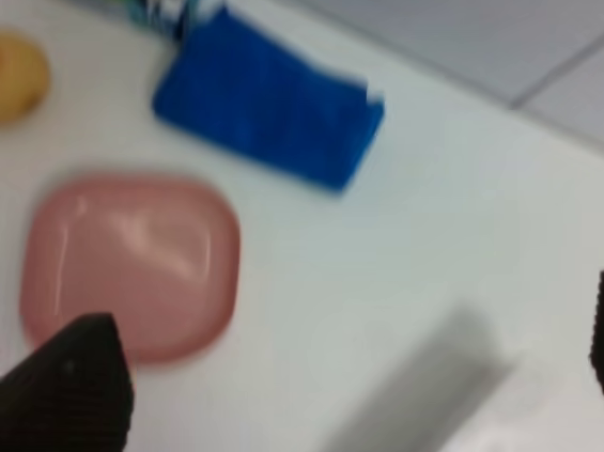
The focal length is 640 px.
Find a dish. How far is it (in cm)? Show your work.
Position in the image: (128, 265)
Edges: (25, 262), (237, 274)
Size in pixels = √((237 - 25)² + (274 - 262)²) = 212 px
Actual size ≈ 13.6 cm
Depth = focal length · actual size / size in pixels = 640 · 13.6 / 212 = 41.1 cm
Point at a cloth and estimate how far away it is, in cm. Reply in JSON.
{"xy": [267, 99], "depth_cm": 45.7}
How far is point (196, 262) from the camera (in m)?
0.442
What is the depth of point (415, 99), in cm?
53.5
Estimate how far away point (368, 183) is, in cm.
50.6
